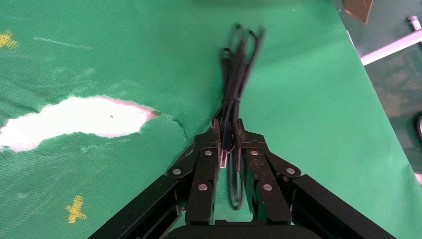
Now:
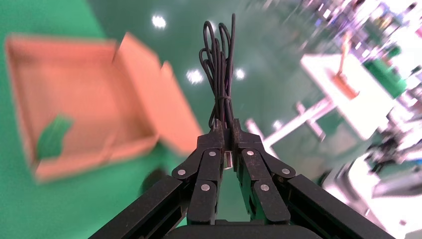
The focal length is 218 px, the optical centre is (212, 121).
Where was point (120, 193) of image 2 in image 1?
[260, 46]
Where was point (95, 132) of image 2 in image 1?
out of view
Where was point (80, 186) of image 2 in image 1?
[212, 26]
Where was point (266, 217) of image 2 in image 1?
on the gripper
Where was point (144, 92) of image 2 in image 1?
out of view
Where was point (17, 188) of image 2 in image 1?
[140, 9]
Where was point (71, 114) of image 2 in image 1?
out of view
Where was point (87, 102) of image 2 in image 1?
out of view
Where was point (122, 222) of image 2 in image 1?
on the gripper
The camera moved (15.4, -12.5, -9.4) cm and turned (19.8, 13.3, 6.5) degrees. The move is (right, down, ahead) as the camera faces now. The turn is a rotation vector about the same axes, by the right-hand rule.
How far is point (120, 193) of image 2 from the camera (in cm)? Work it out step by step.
Same point in image 1: (260, 46)
Lens distortion: small
Without the rotation = (260, 46) rotated by (-19.8, -13.3, -6.5) degrees = (203, 123)
Parallax in x = 203 - 120 = 83 px
Pixels from centre = 203 - 212 = -9 px
Depth = (focal length * move right - pixels from centre * move ahead) / parallax = (218 * 15.4 - (-9) * (-9.4)) / 83 = (3357.2 - 84.6) / 83 = 3272.6 / 83 = 39.4 cm
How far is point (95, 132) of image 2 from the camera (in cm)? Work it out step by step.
Same point in image 1: out of view, so can't triangulate
Depth: about 40.7 cm
